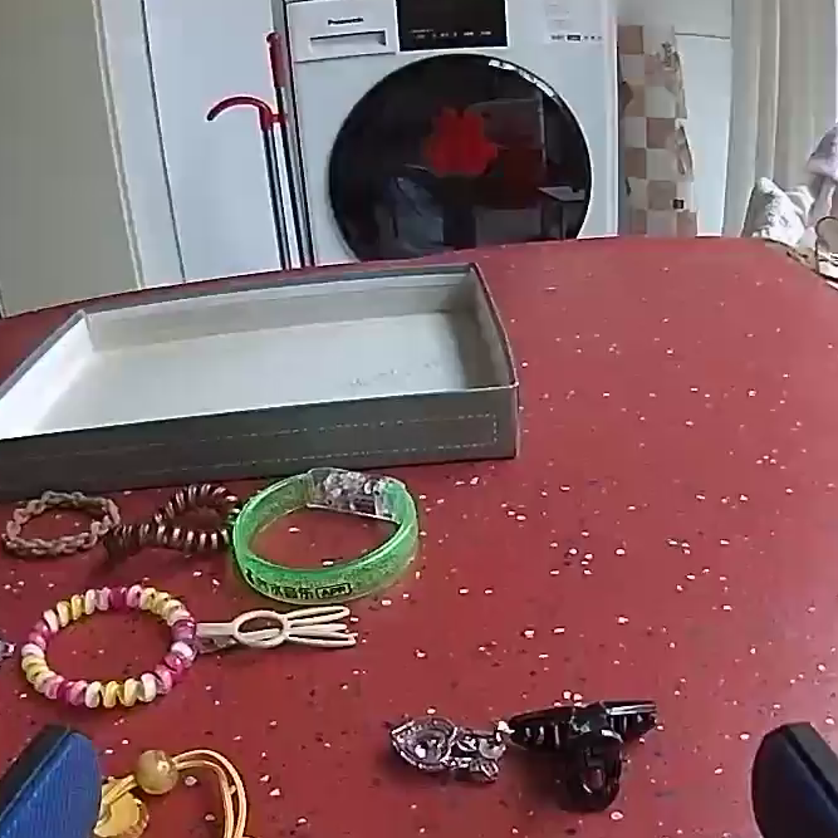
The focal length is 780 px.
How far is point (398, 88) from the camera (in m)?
1.251
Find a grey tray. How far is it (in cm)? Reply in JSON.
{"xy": [342, 366], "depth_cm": 45.8}
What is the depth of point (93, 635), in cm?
27.7
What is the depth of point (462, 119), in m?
1.294
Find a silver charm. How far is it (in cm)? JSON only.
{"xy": [432, 745], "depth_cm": 21.9}
